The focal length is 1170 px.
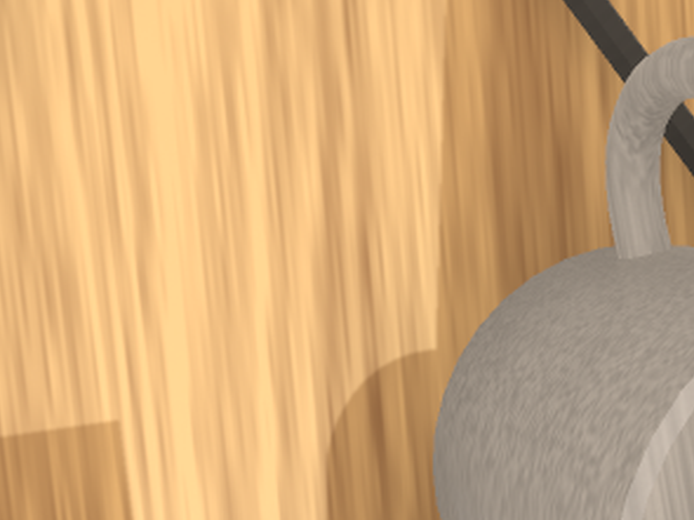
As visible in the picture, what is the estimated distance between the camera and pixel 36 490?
22.8 cm

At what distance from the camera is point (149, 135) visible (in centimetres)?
23.0

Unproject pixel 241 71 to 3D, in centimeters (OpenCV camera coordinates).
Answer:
(-2.1, -3.7, 23.3)

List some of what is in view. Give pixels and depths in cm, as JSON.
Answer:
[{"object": "pencil", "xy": [622, 50], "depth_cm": 24.0}]

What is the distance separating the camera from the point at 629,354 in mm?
178

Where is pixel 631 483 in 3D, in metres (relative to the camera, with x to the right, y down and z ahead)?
(0.038, 0.030, 0.156)

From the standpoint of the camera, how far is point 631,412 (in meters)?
0.165

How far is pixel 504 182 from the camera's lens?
24.4 centimetres

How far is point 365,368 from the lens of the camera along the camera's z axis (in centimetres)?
24.0

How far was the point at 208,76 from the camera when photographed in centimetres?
23.2

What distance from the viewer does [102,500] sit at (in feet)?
0.756
